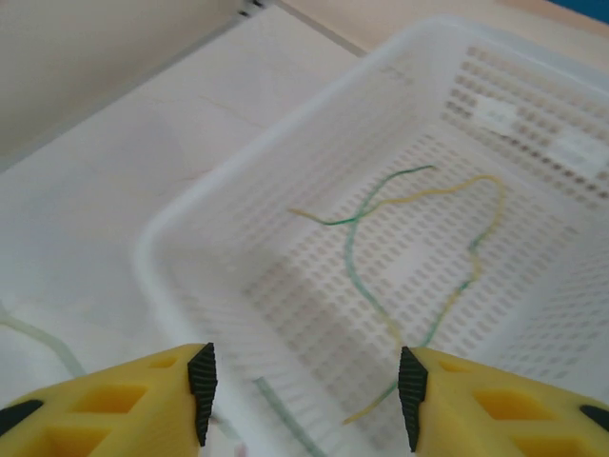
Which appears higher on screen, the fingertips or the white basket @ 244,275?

The white basket @ 244,275.

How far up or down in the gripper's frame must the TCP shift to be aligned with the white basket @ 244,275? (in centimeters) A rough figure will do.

Down 12 cm.

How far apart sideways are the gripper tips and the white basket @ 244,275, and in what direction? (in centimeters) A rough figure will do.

Left 6 cm.

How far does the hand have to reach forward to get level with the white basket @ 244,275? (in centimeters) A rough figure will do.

22 cm.

